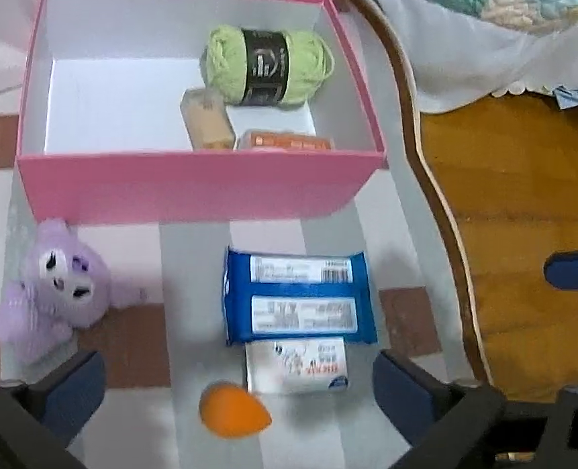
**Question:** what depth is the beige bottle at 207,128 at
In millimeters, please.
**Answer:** roughly 445 mm

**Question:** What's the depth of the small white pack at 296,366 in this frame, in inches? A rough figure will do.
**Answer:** roughly 15 in

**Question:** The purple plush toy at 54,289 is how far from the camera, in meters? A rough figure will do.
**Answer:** roughly 0.33 m

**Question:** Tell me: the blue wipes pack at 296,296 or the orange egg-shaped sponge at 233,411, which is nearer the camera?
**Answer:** the orange egg-shaped sponge

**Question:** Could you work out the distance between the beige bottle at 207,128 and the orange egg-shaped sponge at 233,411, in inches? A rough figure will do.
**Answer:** roughly 10 in

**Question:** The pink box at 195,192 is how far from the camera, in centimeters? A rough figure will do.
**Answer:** roughly 39 cm

